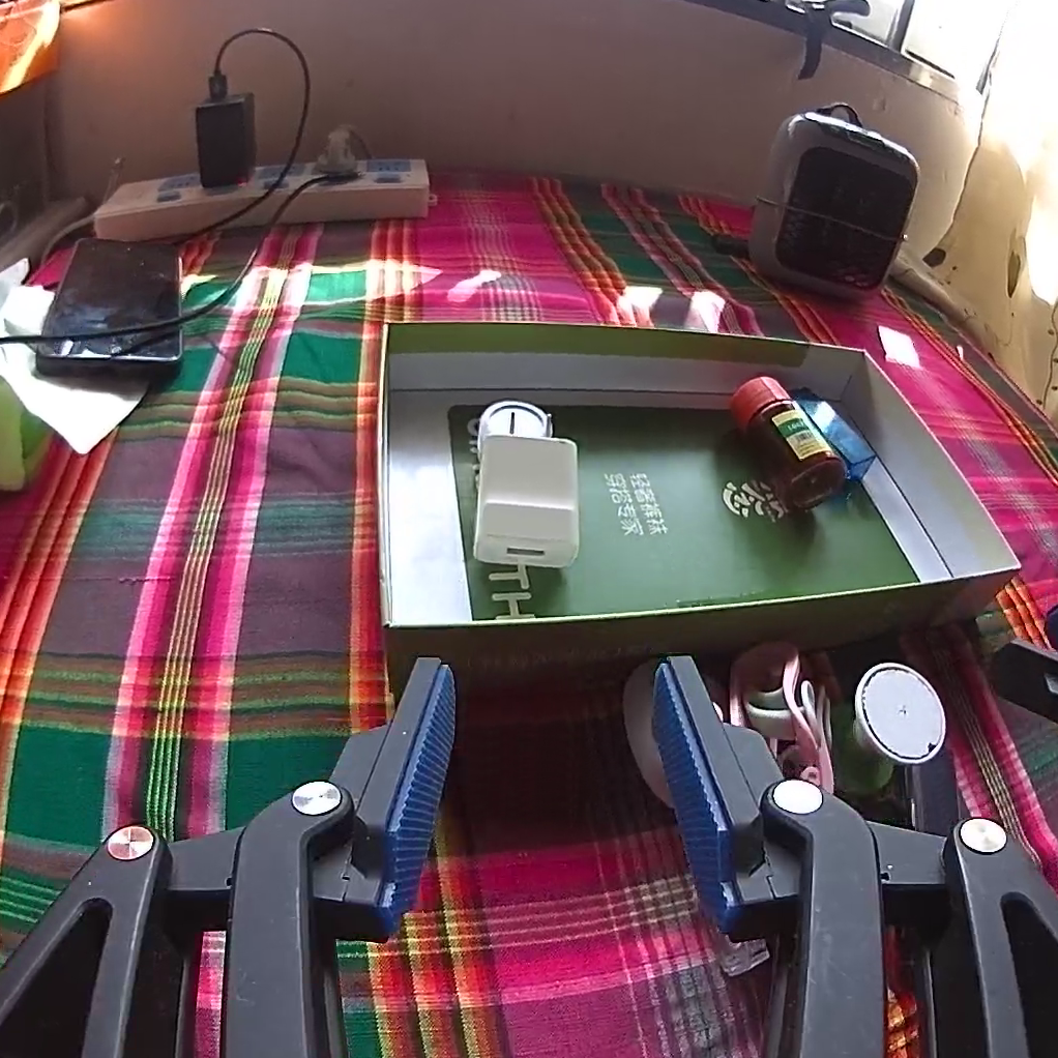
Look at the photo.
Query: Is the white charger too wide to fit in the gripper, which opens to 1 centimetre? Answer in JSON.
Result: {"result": true}
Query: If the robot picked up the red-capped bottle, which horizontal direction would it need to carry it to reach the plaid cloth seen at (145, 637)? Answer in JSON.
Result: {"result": "left"}
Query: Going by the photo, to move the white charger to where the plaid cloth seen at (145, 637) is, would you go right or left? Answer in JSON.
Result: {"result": "left"}
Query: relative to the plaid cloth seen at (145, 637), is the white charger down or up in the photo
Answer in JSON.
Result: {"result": "up"}
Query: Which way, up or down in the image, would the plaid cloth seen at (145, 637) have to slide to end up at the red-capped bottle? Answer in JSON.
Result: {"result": "up"}
